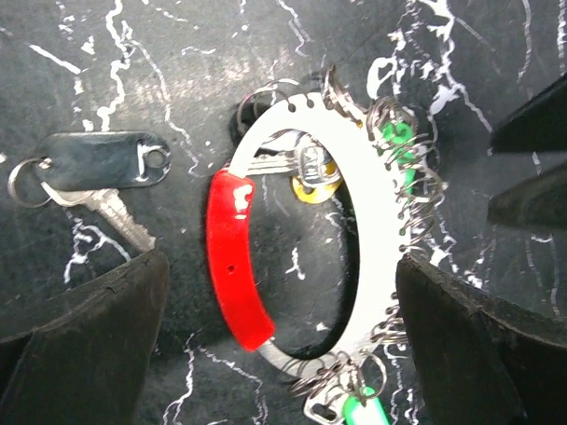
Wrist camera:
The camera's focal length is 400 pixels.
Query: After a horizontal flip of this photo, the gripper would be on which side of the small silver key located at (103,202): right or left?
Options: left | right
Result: left
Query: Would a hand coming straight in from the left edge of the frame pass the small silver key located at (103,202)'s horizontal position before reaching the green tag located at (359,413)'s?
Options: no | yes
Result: yes
